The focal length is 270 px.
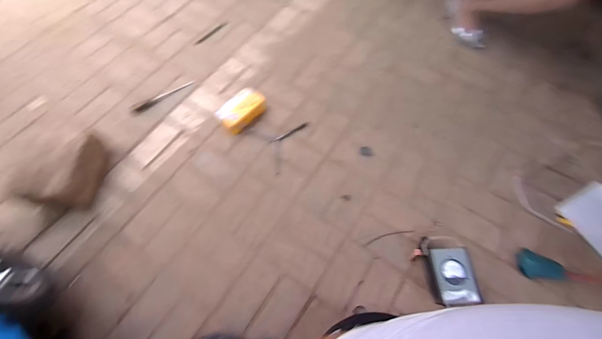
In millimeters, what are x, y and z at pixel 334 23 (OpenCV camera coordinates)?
(145, -623, 1141)

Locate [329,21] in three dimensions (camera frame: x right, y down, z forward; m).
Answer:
(0.121, -0.637, 1.151)

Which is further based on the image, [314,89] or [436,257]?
[314,89]

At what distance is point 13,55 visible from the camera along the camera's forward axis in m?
1.140

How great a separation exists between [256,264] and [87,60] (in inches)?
44.33

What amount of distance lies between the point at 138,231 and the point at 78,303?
24.0 centimetres

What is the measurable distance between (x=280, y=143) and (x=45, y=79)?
1.012 m

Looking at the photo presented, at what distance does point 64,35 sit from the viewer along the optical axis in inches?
46.59

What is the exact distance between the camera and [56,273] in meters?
0.751

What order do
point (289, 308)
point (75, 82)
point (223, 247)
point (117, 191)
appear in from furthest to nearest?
point (75, 82) → point (117, 191) → point (223, 247) → point (289, 308)

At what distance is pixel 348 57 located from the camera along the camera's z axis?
3.688ft

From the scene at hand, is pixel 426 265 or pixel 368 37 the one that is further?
pixel 368 37

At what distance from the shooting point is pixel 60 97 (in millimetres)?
1055

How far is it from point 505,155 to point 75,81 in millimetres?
1704

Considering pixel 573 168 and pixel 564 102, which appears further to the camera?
pixel 564 102

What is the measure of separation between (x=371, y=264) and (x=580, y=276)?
1.984 ft

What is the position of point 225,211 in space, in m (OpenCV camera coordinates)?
(-0.242, 0.136, 0.860)

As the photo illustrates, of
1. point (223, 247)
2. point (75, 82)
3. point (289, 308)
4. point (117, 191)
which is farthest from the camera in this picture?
point (75, 82)

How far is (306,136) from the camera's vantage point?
3.185ft

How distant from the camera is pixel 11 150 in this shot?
0.964 m

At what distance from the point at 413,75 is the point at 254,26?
0.715m

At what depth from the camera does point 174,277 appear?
77.5 cm

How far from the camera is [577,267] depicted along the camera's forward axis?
0.784 metres
